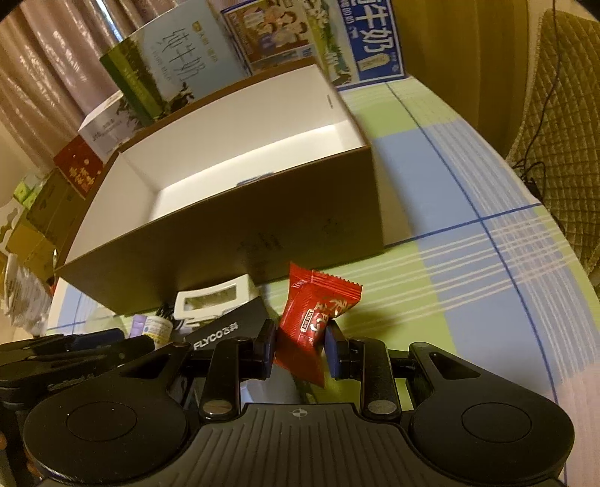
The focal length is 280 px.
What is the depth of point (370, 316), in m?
0.227
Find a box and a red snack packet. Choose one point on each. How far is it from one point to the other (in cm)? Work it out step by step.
Box: pixel (224, 205), depth ≈ 18.5 cm
Red snack packet: pixel (317, 296), depth ≈ 14.1 cm
Difference in the image plane ≈ 8.3 cm
Depth difference = 18.5 − 14.1 = 4.4 cm
Total distance = √(difference in the image plane² + depth difference²) = √(8.3² + 4.4²) = 9.4 cm
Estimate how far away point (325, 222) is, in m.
0.212
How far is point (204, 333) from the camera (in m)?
0.214
